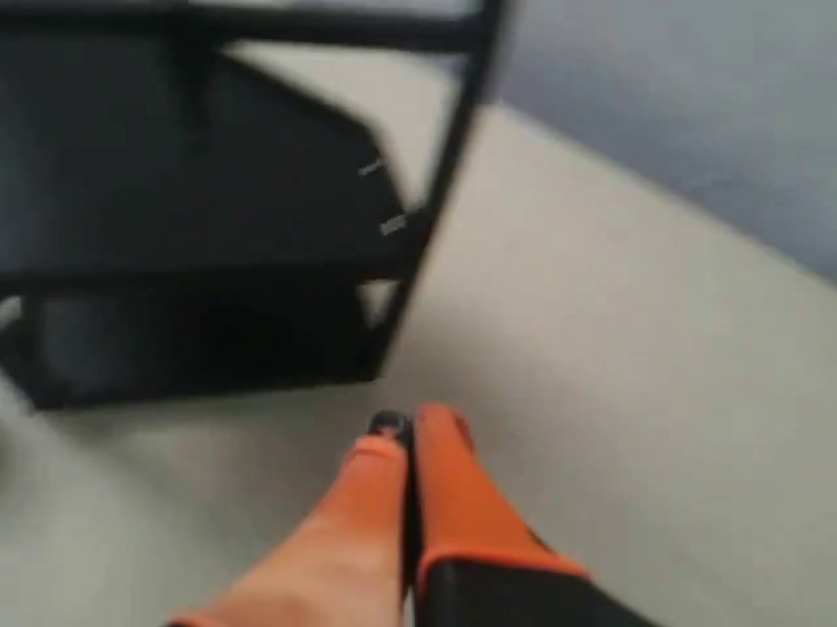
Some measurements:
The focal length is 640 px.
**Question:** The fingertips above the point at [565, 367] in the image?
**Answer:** no

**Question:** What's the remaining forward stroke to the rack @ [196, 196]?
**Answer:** 23.1 centimetres

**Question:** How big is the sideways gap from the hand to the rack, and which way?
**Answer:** left: 11.1 centimetres

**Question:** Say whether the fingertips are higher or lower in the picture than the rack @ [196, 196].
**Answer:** lower

